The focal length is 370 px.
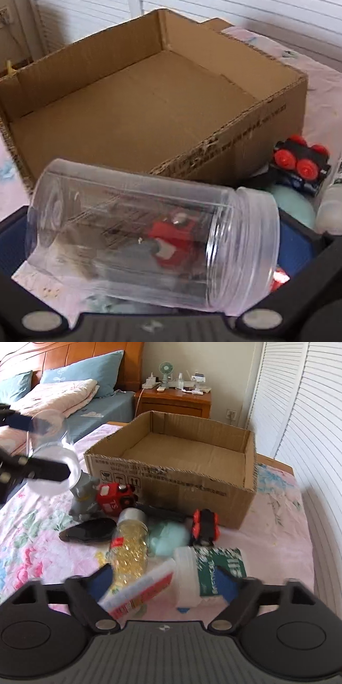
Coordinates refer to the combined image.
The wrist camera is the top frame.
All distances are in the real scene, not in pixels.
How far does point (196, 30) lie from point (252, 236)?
13.62 inches

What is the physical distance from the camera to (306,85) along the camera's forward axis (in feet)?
1.021

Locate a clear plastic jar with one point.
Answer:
[146, 243]

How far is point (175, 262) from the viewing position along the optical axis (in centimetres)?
12.2

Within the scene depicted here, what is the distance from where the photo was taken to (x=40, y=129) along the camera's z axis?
1.323 ft

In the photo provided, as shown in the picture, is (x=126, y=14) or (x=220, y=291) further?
(x=126, y=14)

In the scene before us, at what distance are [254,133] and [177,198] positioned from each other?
0.610ft

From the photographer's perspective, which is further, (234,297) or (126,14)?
(126,14)

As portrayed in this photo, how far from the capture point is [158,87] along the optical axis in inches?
17.02

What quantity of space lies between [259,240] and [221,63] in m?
0.326

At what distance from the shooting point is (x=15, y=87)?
15.67 inches

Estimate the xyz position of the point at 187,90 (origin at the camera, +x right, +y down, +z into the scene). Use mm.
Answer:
(20, -90, 419)

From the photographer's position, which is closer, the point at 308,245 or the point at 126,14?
the point at 308,245

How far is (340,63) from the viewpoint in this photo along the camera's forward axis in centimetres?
57.0

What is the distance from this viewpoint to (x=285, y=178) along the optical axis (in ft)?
1.009

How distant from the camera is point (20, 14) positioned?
141.2 centimetres

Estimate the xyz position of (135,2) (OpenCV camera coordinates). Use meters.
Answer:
(-0.085, -0.416, 0.854)
